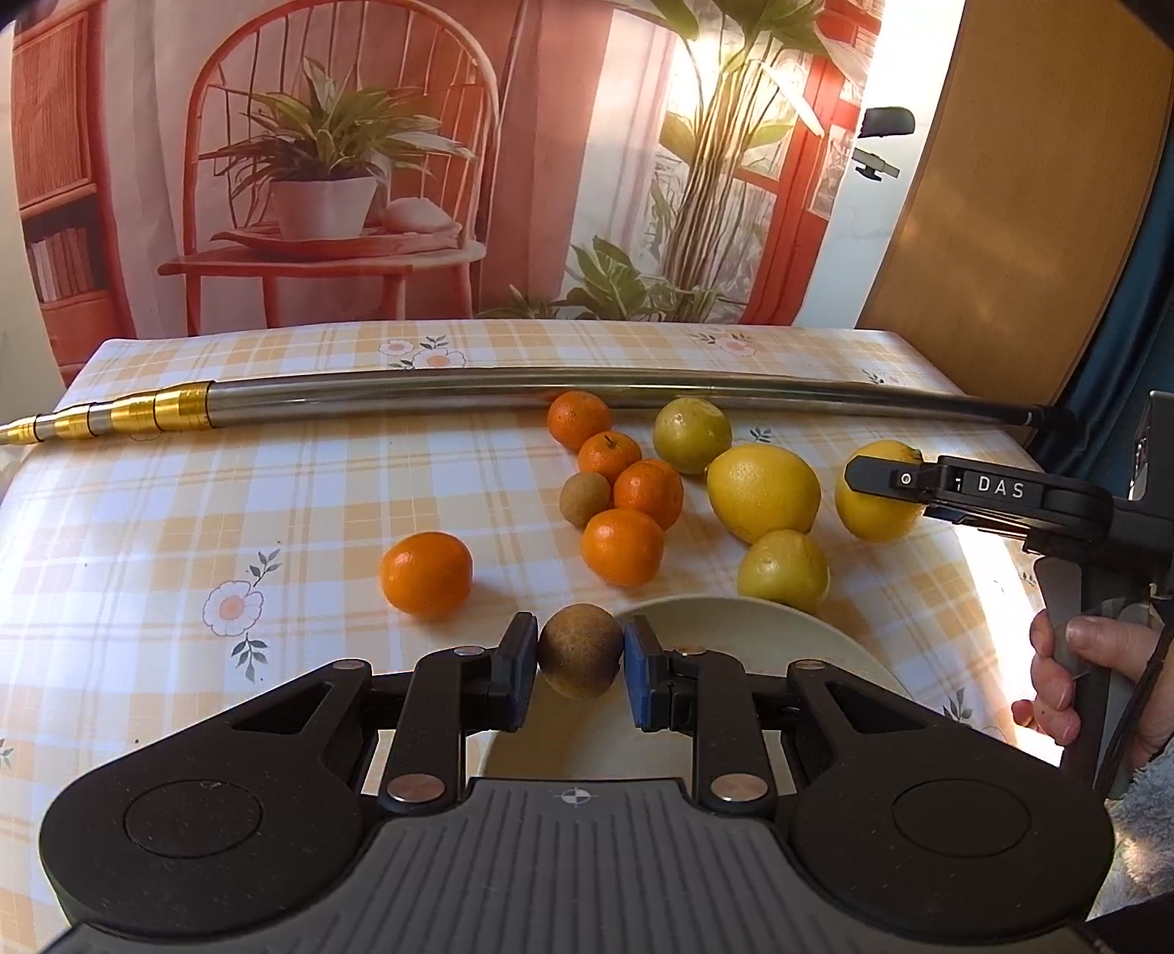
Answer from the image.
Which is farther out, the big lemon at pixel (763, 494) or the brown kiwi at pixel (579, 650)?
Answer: The big lemon is deeper.
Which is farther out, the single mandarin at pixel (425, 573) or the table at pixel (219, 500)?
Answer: The table is deeper.
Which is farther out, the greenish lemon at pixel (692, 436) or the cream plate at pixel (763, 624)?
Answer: The greenish lemon is deeper.
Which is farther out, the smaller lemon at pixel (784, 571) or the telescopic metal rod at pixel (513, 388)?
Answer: The telescopic metal rod is deeper.
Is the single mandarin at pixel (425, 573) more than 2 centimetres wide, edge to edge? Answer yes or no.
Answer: Yes
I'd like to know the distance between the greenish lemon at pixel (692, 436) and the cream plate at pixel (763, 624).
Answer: Roughly 12.3 centimetres.
